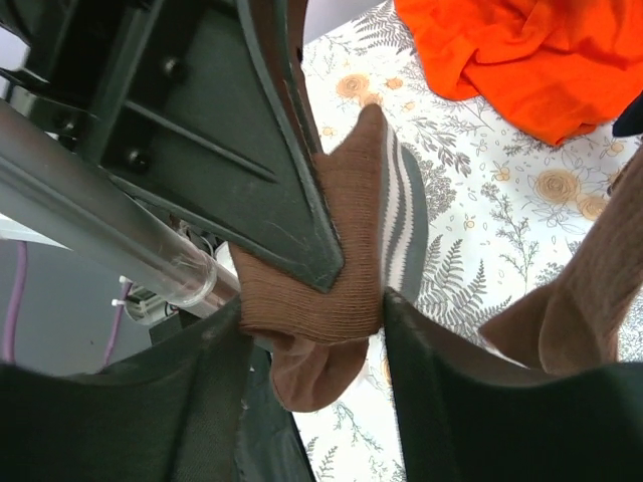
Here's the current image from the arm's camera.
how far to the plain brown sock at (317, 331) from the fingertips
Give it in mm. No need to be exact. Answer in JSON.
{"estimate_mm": 32}
